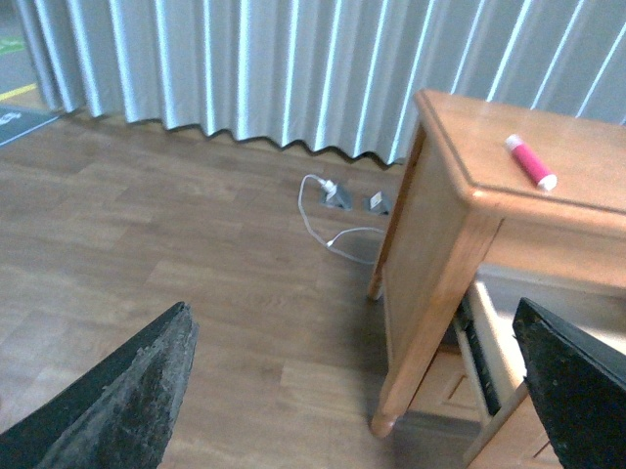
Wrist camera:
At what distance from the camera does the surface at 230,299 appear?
37.2 in
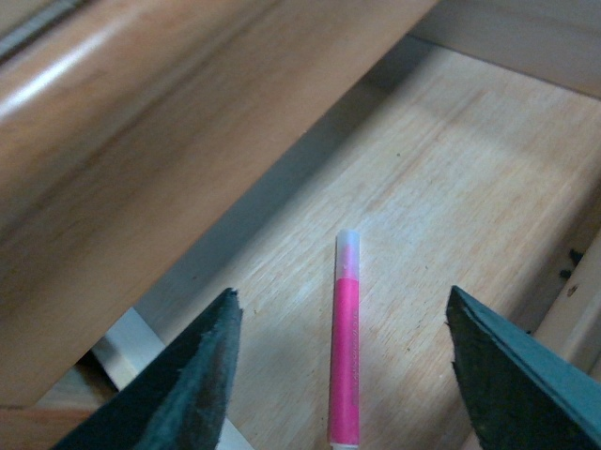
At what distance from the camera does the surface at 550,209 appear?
9.8 in
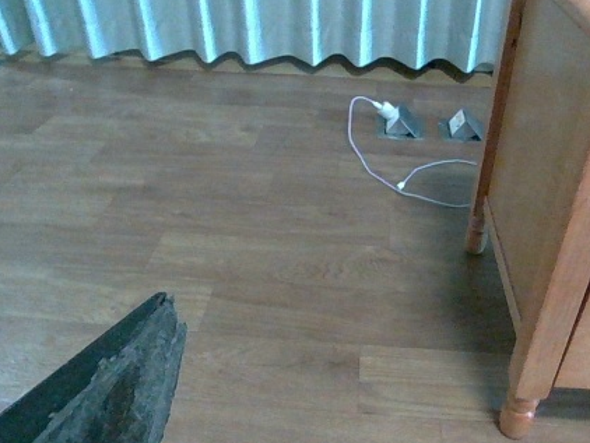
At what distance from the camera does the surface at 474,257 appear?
38.3 in
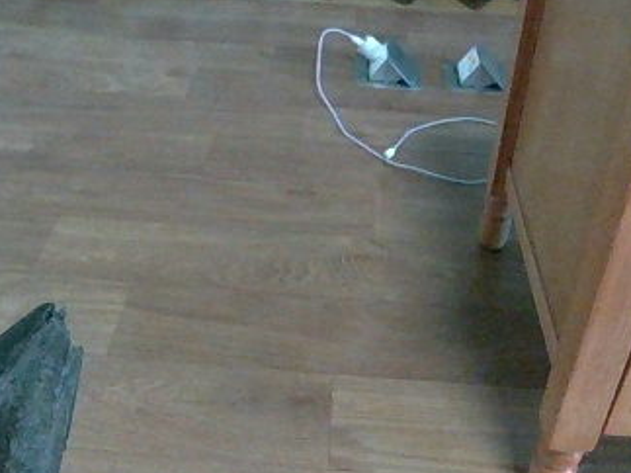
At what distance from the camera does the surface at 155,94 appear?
51.8 in
